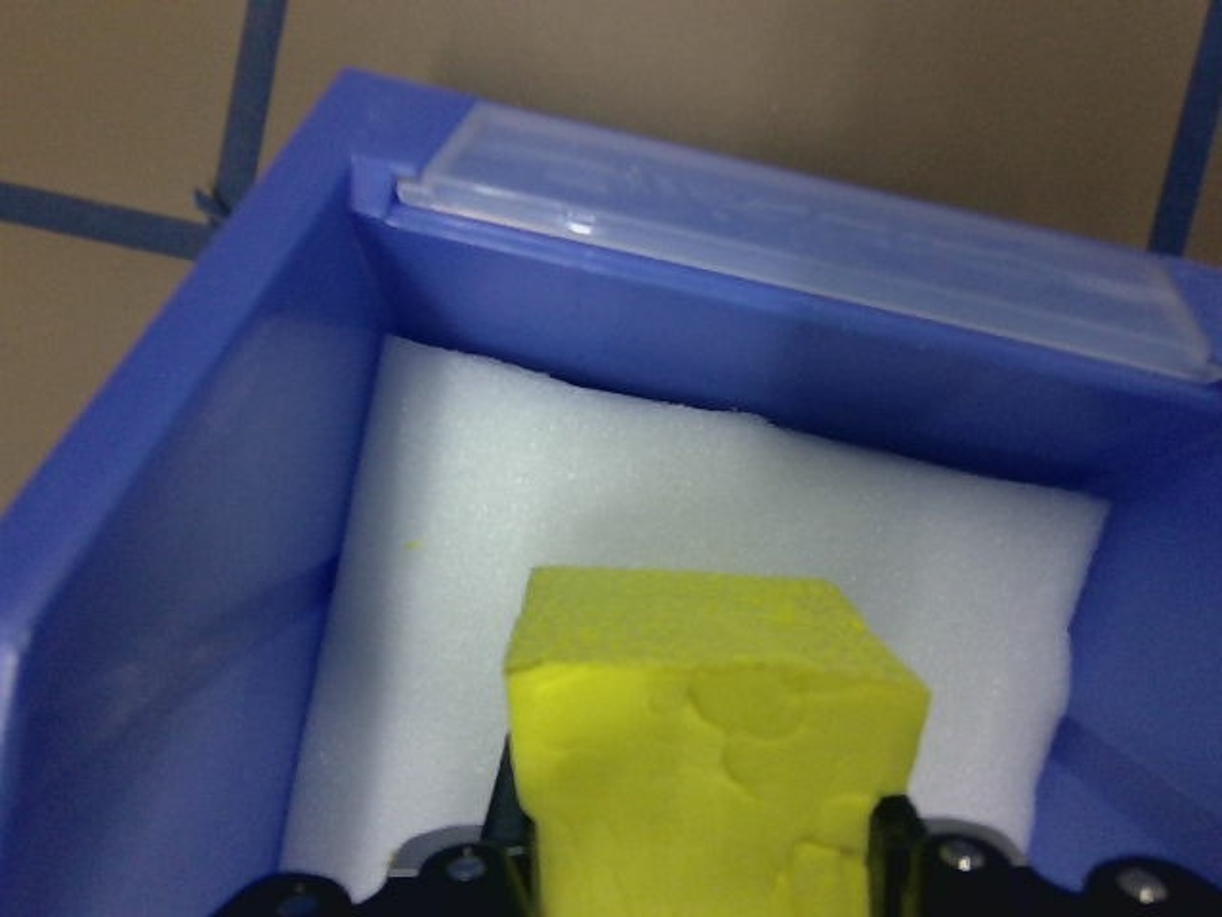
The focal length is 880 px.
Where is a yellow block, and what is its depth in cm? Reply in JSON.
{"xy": [716, 747], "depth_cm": 12.8}
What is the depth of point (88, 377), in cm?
22.9
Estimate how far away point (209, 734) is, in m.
0.151
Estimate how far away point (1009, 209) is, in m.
0.225
